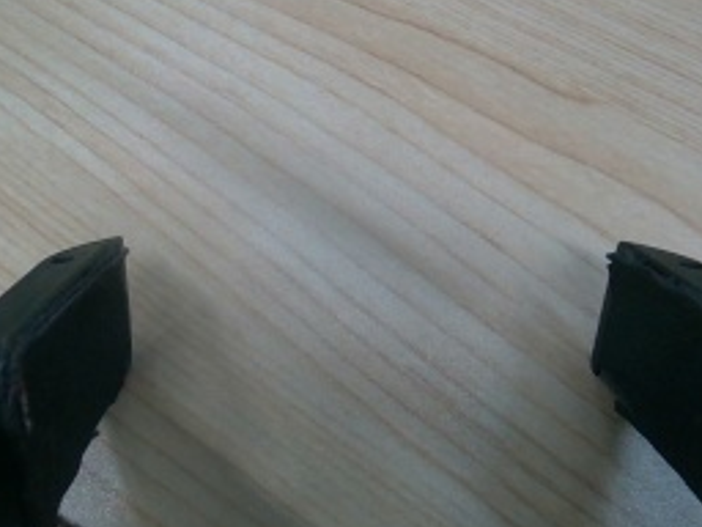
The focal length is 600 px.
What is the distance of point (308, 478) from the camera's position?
9.9cm

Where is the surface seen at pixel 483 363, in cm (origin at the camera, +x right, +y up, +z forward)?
(2.4, -1.8, 10.9)

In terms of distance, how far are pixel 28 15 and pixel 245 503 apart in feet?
0.410

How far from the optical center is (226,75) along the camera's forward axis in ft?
0.440

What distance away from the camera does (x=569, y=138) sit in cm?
13.2

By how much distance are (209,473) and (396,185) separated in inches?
2.59

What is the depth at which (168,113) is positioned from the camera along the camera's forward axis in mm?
128

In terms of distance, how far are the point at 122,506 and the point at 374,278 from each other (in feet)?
0.193

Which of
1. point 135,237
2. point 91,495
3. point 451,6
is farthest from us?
point 451,6

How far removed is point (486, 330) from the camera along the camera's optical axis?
0.367ft

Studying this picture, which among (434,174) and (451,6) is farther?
(451,6)

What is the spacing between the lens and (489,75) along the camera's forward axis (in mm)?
139

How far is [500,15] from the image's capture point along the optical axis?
147 mm

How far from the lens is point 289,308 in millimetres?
111

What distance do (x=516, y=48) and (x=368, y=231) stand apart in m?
0.062

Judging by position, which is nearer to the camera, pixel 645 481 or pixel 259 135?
pixel 645 481

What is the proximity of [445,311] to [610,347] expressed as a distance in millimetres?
29

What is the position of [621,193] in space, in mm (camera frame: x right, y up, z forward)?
(55, 14, 127)

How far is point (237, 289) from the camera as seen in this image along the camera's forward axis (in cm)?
11.2

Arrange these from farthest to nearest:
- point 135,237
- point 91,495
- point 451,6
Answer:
point 451,6 → point 135,237 → point 91,495

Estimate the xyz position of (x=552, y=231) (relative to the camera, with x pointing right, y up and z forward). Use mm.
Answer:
(40, 6, 122)

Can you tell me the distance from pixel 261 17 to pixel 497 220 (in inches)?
2.95

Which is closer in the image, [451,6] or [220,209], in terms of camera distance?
[220,209]
